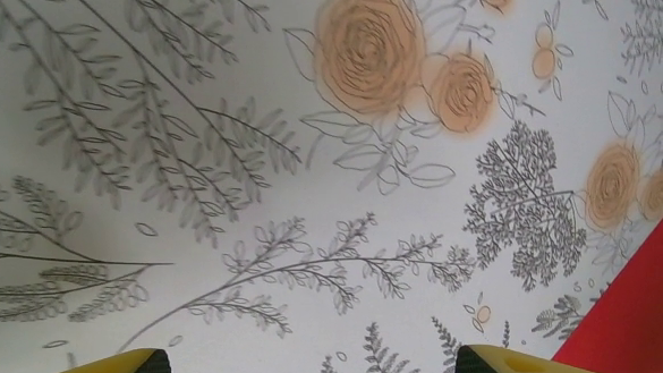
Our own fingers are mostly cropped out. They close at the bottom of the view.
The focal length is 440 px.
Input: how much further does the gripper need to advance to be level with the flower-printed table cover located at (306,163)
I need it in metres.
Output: 0.056
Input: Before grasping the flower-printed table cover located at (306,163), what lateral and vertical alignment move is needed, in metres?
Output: 0.001 left / 0.025 up
